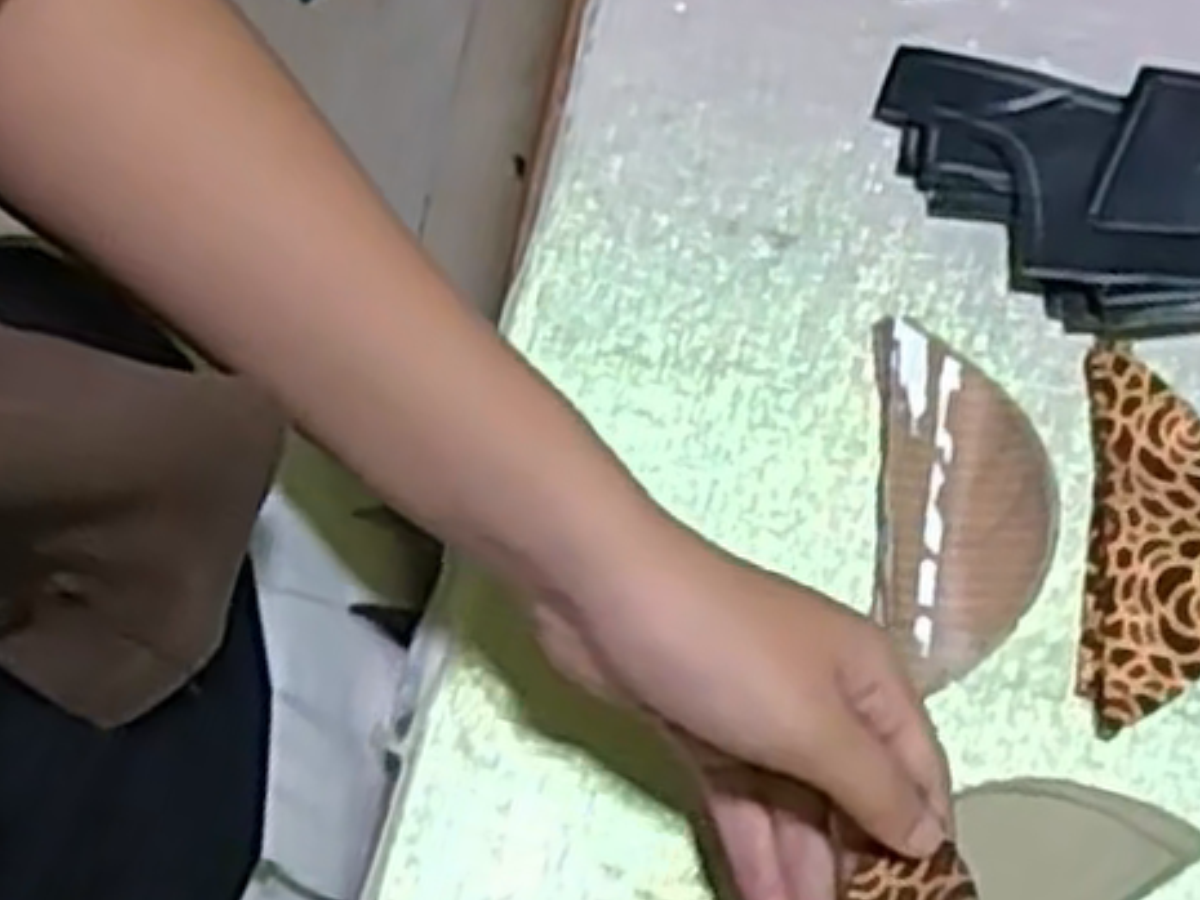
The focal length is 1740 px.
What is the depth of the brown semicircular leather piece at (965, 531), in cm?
53.4
